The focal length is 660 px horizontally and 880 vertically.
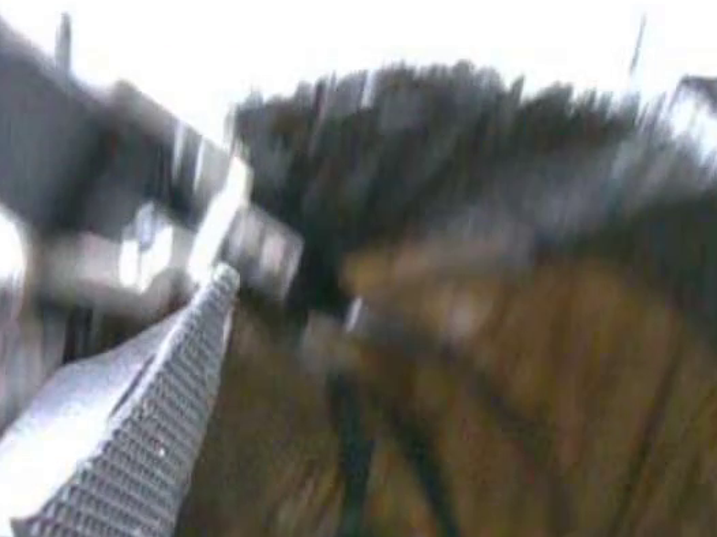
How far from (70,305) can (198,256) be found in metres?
0.033

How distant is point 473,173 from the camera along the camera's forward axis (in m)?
0.195

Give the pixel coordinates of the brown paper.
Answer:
(578,469)

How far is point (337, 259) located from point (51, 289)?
0.271 ft

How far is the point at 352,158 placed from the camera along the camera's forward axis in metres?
0.195

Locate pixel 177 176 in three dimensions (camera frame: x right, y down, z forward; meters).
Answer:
(-0.042, -0.016, 0.170)

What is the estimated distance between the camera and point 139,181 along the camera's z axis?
0.160 metres

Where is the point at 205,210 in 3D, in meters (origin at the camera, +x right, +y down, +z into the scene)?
(-0.038, -0.011, 0.181)

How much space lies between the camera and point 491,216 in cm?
20.1

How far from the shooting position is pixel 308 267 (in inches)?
8.42

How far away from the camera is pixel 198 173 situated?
17.5cm

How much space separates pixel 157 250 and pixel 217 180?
0.070 ft

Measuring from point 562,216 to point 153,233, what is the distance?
111 mm

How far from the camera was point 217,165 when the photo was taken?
180 millimetres

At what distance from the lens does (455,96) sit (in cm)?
18.5
